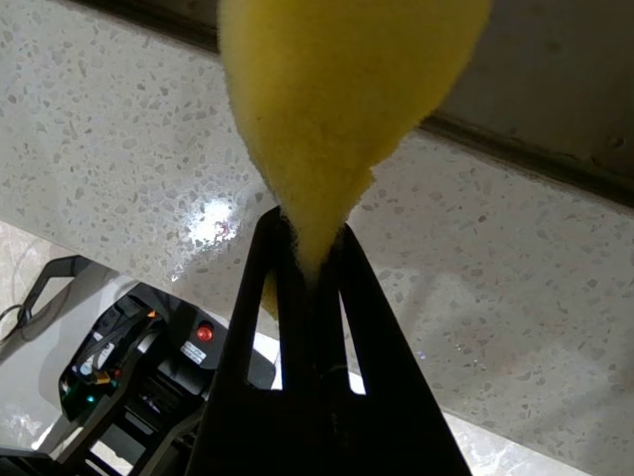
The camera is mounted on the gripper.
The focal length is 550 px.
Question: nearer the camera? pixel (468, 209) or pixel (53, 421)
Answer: pixel (468, 209)

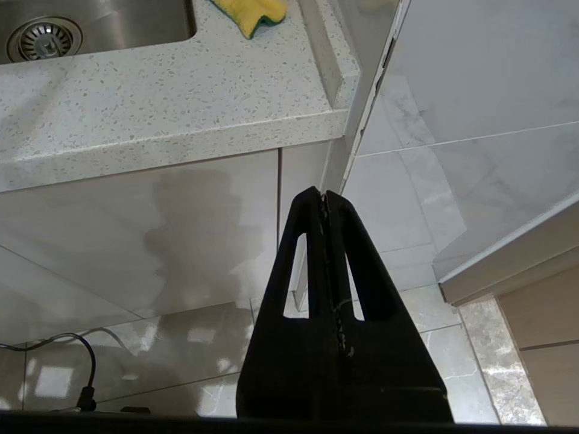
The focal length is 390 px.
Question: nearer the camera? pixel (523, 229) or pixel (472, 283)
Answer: pixel (523, 229)

